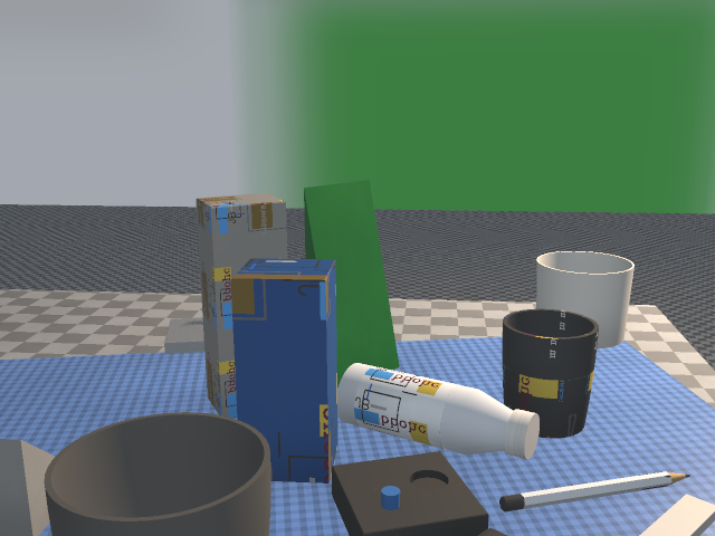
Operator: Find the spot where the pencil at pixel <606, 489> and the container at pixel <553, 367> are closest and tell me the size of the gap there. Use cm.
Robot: 6.9
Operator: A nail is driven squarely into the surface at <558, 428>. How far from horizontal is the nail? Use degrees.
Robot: 6
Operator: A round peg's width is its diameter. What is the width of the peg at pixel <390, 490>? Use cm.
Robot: 1.0
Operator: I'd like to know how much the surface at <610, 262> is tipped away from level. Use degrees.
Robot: 87
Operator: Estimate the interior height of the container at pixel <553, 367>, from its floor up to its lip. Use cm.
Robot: 6.8
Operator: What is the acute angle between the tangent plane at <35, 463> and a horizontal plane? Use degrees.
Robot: 90
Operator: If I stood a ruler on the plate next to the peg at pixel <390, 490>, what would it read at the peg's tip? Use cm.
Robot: 0.9
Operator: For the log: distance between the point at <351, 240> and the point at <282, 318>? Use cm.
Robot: 19.9
